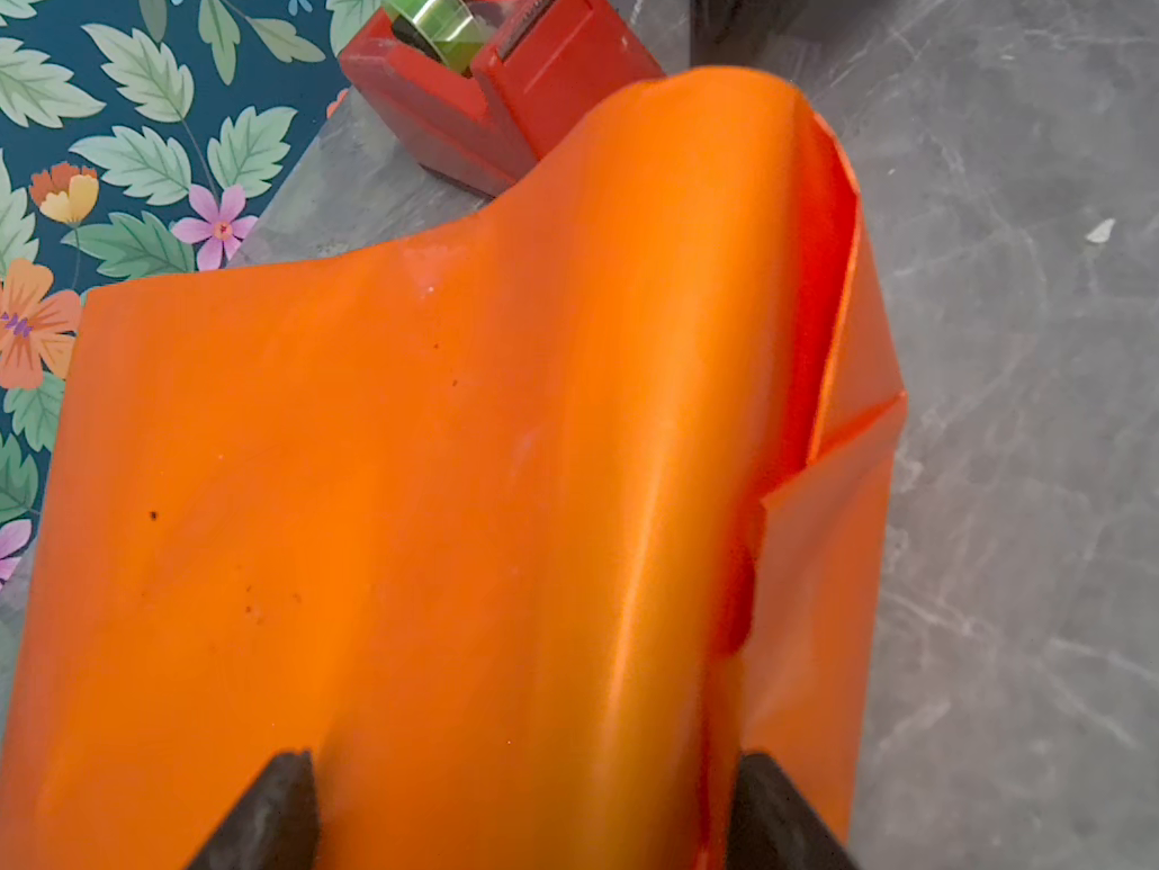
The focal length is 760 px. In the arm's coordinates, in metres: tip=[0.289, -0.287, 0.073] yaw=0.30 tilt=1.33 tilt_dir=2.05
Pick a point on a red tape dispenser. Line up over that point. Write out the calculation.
Red tape dispenser: at (483, 65)
Going straight down, the gripper lands at: (535, 788)
Gap right in the image ≈ -0.014 m
Gap up in the image ≈ 0.200 m
Image right, in the arm's axes = (cos(yaw), sin(yaw)) = (cos(0.30), sin(0.30)) = (0.955, 0.296)
Image up, in the arm's axes = (-sin(yaw), cos(yaw)) = (-0.296, 0.955)
Move = gap right × image right + gap up × image up = -0.014 × (0.955, 0.296) + 0.200 × (-0.296, 0.955) = (-0.073, 0.187) m
Goal = tip + move = (0.289, -0.287) + (-0.073, 0.187) = (0.216, -0.100) m
Distance to move = √((-0.073)² + 0.187²) = 0.201 m
Already lined up (within 0.02 m)? 0.201 ≥ 0.02, so no
